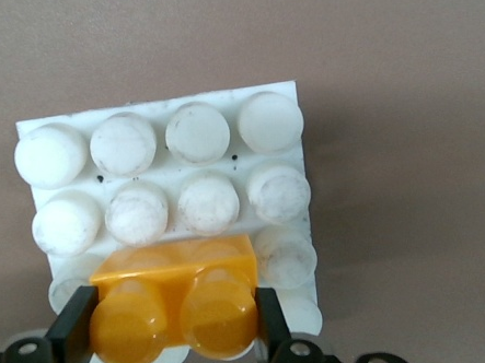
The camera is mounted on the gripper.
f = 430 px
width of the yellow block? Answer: It measures about 5.6 cm.
